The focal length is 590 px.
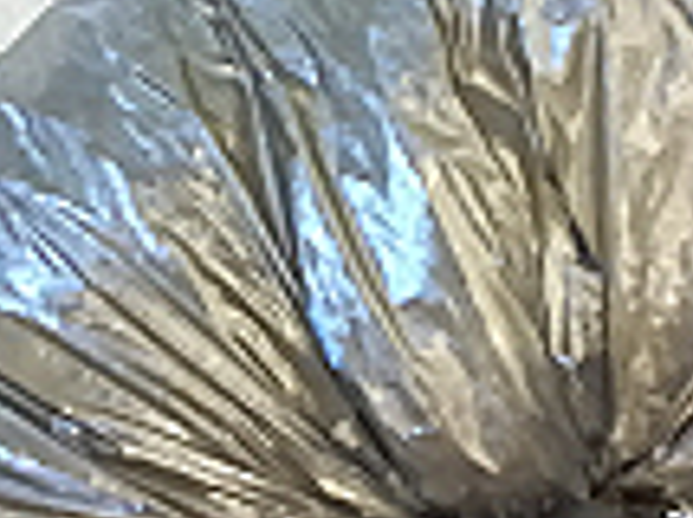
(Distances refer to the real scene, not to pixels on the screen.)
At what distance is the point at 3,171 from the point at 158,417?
69mm

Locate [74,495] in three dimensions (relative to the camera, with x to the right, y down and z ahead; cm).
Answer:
(-5.5, 4.8, 12.5)

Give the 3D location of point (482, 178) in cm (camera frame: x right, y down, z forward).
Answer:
(2.9, -1.7, 12.4)

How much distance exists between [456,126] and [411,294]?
0.124 feet

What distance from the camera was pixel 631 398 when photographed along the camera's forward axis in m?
0.115

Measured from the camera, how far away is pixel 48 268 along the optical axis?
0.445 feet

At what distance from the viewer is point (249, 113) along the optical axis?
5.26 inches

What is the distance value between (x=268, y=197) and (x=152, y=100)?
0.036 m

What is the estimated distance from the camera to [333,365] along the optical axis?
0.414 ft

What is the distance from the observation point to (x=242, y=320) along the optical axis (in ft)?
0.426

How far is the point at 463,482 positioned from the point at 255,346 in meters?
0.053

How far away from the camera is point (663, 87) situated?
0.413 feet

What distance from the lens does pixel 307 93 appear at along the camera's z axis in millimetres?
132

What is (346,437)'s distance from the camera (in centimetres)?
12.7

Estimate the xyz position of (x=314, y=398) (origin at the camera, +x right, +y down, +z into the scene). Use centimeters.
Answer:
(-0.7, 3.0, 12.7)

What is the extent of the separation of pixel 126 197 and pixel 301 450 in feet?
0.223

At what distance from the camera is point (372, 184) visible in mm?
127
